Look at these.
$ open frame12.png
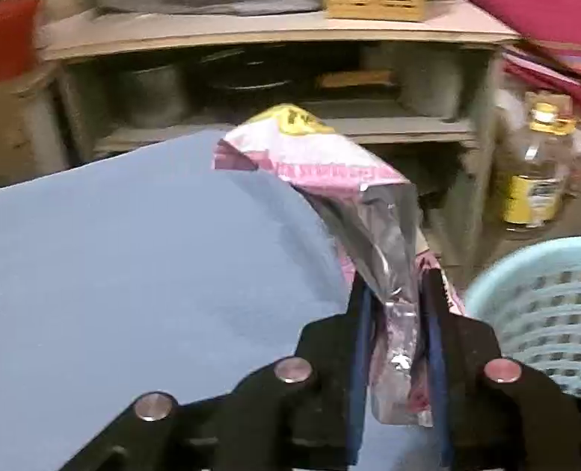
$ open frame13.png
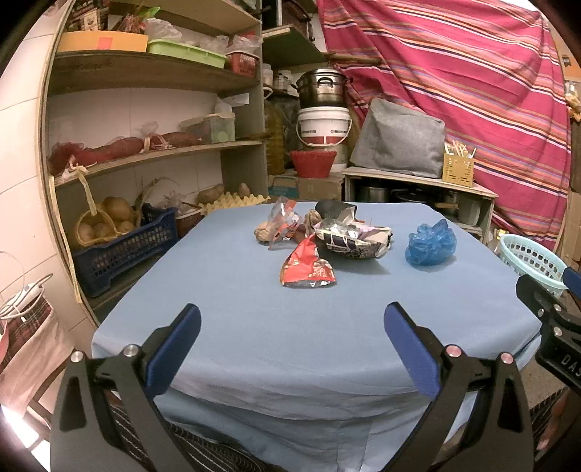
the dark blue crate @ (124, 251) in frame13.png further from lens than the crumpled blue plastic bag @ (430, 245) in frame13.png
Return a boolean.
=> true
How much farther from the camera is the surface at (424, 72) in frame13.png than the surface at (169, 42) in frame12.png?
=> 20.2 cm
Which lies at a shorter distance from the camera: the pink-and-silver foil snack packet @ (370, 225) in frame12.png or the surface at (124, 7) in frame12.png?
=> the pink-and-silver foil snack packet @ (370, 225) in frame12.png
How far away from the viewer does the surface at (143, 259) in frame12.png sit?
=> 34.8 cm
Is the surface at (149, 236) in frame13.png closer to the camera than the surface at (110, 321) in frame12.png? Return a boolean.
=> false
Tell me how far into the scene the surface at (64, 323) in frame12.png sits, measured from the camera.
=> 30.1 cm
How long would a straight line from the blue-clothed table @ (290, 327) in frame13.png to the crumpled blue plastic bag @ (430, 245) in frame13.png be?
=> 24.5 cm
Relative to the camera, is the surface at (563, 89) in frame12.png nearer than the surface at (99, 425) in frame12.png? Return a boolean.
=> false
